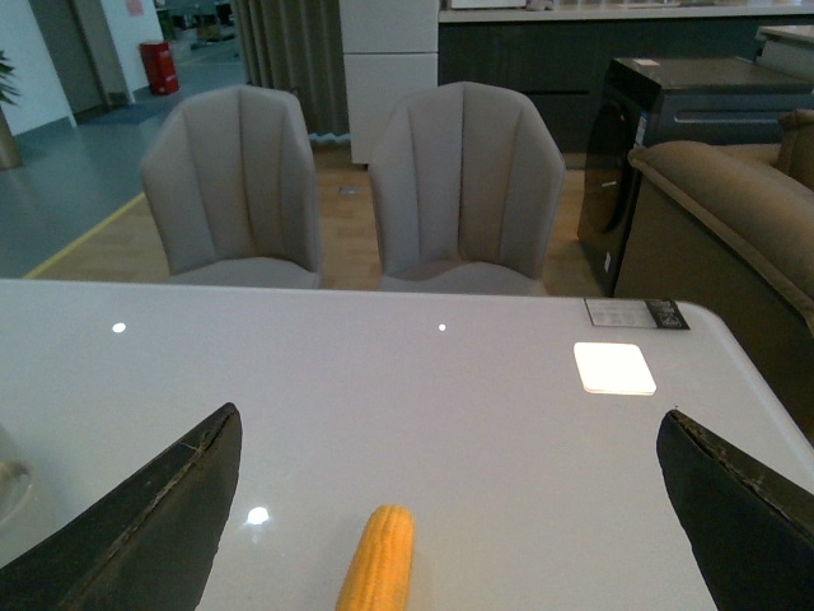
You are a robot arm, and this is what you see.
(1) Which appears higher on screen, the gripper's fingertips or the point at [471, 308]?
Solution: the point at [471, 308]
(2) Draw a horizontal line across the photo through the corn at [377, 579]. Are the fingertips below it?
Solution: no
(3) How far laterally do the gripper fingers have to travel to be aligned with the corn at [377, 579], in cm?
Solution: 3.0 cm to the left
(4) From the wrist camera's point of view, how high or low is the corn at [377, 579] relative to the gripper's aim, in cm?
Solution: 27.5 cm down
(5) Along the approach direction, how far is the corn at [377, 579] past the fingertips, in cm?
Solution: approximately 13.9 cm
